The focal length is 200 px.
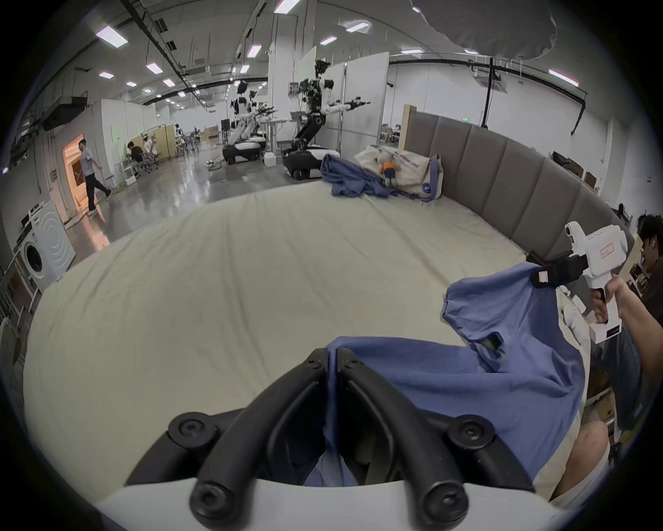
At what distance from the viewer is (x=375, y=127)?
2.115 m

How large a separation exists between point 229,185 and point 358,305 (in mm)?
2567

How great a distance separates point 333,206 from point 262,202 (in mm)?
226

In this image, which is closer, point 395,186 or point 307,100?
point 395,186

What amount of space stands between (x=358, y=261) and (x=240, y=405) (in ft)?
1.034

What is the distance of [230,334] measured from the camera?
0.250 m

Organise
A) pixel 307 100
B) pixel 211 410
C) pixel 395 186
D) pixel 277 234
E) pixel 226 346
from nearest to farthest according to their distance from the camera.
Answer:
pixel 211 410 → pixel 226 346 → pixel 277 234 → pixel 395 186 → pixel 307 100

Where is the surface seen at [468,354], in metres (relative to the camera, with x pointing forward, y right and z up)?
(0.224, 0.201, -0.130)

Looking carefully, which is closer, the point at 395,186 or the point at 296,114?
the point at 395,186

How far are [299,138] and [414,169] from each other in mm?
1937

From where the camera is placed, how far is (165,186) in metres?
2.464

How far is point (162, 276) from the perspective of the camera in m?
0.318

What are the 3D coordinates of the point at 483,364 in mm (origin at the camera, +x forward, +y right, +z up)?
(208, 223, -144)

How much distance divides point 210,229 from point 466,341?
0.614 m

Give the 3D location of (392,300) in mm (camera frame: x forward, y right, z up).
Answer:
(317, 103, -57)

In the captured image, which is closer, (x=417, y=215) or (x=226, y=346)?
(x=226, y=346)

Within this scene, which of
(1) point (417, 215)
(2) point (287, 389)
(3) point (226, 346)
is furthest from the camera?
(1) point (417, 215)

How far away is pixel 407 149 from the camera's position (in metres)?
0.806

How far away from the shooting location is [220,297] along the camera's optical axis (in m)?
0.298

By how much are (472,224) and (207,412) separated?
0.828 m

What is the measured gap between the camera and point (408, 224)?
1.698 feet

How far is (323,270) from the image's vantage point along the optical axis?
0.361 meters

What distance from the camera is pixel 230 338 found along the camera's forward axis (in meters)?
0.245
